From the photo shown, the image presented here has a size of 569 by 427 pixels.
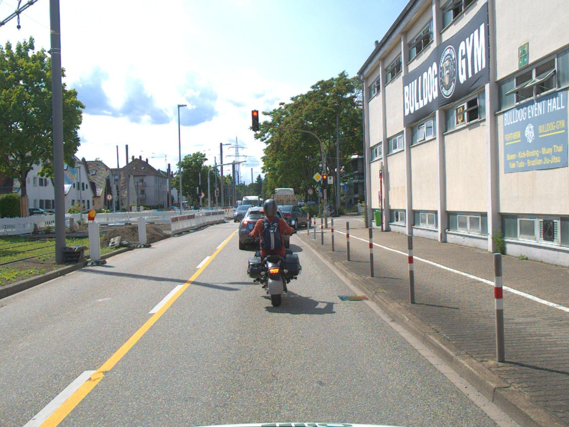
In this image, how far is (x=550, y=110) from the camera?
40.0ft

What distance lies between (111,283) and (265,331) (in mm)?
6125

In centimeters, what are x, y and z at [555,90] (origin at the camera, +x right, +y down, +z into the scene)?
(561, -243, 1196)

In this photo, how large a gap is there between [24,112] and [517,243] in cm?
2988

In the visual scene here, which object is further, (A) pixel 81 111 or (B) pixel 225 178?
(B) pixel 225 178

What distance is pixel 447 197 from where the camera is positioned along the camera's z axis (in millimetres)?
19105

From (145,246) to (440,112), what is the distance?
12.2 metres

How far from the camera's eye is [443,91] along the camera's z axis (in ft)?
61.4

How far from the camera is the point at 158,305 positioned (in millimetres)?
9221

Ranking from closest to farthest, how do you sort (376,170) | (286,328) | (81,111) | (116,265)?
(286,328) < (116,265) < (376,170) < (81,111)

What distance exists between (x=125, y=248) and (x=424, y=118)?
12149 millimetres

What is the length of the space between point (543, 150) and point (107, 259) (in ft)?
42.8

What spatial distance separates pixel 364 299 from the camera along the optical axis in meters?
9.81

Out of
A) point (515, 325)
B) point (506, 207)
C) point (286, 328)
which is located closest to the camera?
point (515, 325)

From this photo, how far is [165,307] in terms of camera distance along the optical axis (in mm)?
8898

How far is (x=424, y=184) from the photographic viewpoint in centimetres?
2177

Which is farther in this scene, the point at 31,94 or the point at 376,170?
the point at 31,94

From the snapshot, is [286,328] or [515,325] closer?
[515,325]

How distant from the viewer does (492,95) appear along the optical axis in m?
14.9

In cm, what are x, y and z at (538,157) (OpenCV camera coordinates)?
(561, -118, 1273)

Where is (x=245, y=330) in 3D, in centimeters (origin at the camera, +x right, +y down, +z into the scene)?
(-49, 141, 725)

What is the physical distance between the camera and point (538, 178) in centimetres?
1283

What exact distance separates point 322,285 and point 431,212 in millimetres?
10901
